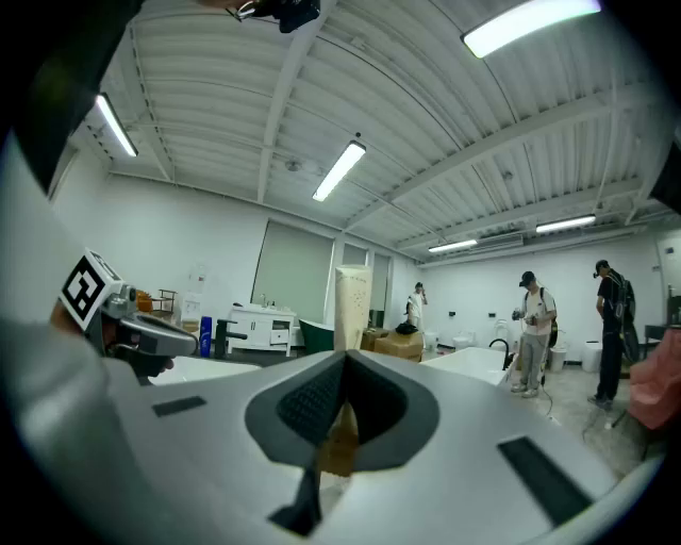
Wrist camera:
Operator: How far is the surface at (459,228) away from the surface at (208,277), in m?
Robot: 5.12
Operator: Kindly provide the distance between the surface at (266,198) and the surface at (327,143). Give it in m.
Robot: 1.79
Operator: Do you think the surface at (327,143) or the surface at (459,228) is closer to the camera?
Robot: surface at (327,143)
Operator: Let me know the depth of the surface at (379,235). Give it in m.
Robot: 4.28
